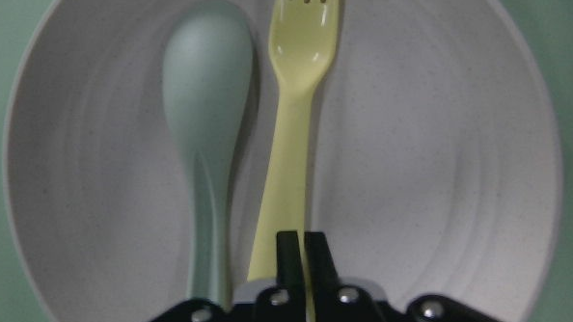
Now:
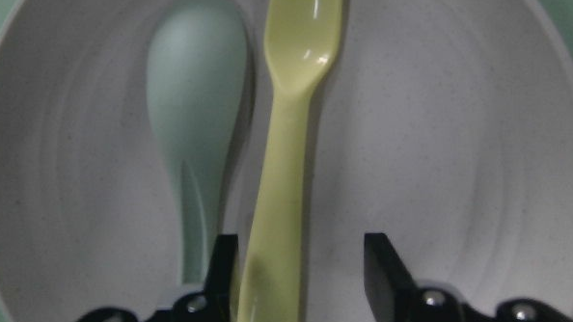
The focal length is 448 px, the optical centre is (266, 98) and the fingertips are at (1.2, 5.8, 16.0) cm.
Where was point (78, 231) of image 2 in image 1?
[99, 218]
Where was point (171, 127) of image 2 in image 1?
[185, 122]
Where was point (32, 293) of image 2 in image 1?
[58, 273]
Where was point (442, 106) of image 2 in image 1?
[426, 102]
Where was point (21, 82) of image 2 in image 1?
[49, 82]
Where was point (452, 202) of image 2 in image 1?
[436, 188]
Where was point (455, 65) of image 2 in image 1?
[437, 65]
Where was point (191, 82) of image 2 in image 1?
[203, 81]
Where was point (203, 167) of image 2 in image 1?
[214, 158]
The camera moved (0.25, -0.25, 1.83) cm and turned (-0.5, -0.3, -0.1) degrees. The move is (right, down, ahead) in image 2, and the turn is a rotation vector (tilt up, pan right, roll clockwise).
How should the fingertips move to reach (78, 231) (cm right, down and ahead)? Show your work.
Match in image 1: (99, 218)
Lens distortion: small
With the camera's turn undone = (99, 218) rotated by (0.5, 0.3, 0.1) degrees = (102, 213)
Disparity in x = 102 - 78 = 24 px
Pixels from centre = 102 - 266 = -164 px
Depth = (focal length * move right - pixels from centre * move ahead) / disparity = (448 * 0.25 - (-164) * 1.83) / 24 = (112 - (-300.12)) / 24 = 412.12 / 24 = 17.2 cm
Right of the camera = (x - centre x) * depth / focal length = (78 - 266) * 17.2 / 448 = -7.2 cm
Down from the camera = (y - centre y) * depth / focal length = (231 - 98) * 17.2 / 448 = 5.1 cm
From the fingertips = (right, down, depth) - fingertips = (-7.2, 5.1, 17.2) - (1.2, 5.8, 16.0) = (-8.4, -0.7, 1.2) cm
Between the fingers? no
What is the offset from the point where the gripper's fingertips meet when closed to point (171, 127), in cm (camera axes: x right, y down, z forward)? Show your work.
Match in image 1: (185, 122)
Lens distortion: small, but the parallax is too slight for a reliable depth
Depth by eye ~ 15.6 cm
Right of the camera = (x - centre x) * depth / focal length = (171 - 266) * 15.6 / 448 = -3.3 cm
Down from the camera = (y - centre y) * depth / focal length = (127 - 98) * 15.6 / 448 = 1.0 cm
From the fingertips = (right, down, depth) - fingertips = (-3.3, 1.0, 15.6) - (1.2, 5.8, 16.0) = (-4.5, -4.8, -0.4) cm
Between the fingers? no
